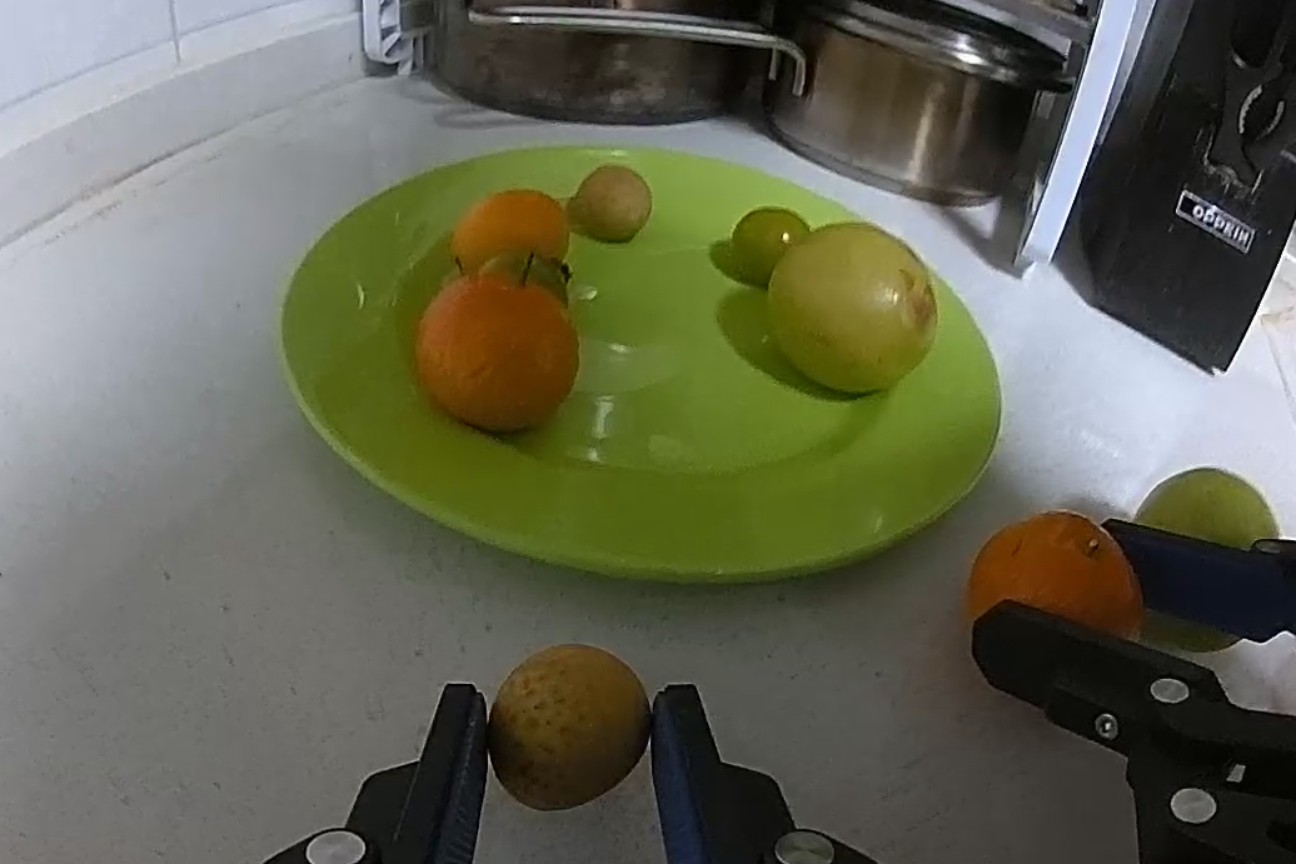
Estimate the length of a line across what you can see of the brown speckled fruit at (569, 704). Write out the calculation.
Actual span ≈ 2.6 cm
Edge pixels: (569, 645), (569, 808)
Apparent span = 808 − 645 = 163 px
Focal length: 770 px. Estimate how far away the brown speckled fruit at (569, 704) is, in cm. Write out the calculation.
Depth = focal length × actual span ÷ apparent span = 770 × 2.6 ÷ 163 = 12.3 cm
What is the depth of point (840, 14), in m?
0.30
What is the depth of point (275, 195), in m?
0.30
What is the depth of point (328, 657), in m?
0.16
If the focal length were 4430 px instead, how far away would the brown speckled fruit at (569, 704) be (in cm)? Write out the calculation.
Depth = focal length × actual span ÷ apparent span = 4430 × 2.6 ÷ 163 = 70.7 cm
